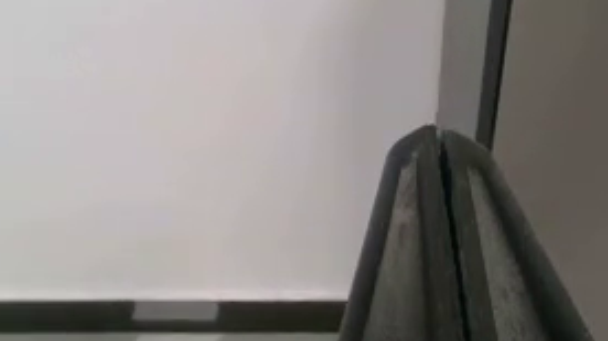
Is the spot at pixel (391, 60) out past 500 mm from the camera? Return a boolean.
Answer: true
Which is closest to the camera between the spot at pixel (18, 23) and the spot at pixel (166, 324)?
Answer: spot at pixel (18, 23)
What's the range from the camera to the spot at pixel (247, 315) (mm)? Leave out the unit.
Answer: 1149
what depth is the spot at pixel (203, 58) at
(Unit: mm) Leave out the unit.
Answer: 813
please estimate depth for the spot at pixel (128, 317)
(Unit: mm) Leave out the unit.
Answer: 1158
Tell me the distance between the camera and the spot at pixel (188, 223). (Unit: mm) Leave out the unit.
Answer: 1009
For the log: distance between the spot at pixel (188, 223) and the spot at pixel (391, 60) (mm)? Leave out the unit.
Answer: 382
